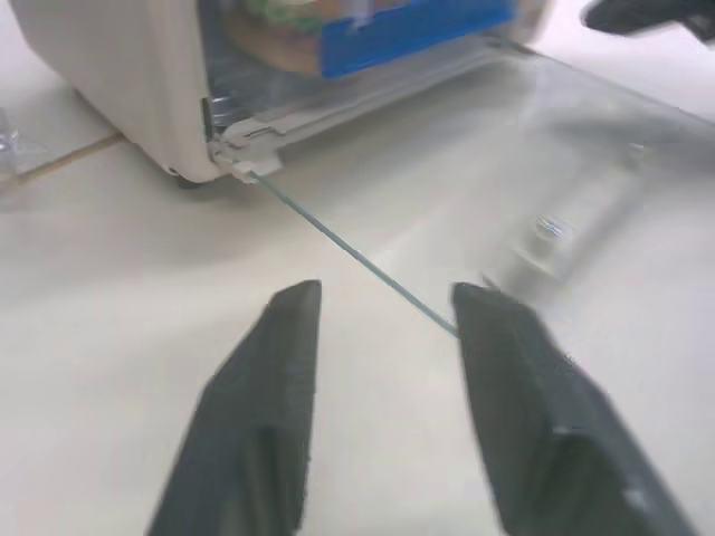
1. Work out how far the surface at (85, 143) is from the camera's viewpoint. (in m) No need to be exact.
I'd say 0.24 meters.
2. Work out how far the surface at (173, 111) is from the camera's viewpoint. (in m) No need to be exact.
I'd say 0.18 meters.
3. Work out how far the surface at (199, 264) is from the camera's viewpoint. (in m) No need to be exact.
I'd say 0.19 meters.
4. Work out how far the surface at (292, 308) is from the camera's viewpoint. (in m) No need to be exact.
I'd say 0.08 meters.
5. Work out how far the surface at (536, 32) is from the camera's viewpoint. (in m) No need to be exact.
I'd say 0.32 meters.
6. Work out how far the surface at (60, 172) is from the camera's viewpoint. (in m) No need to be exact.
I'd say 0.22 meters.
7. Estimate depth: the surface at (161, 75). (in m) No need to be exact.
Roughly 0.17 meters from the viewpoint.
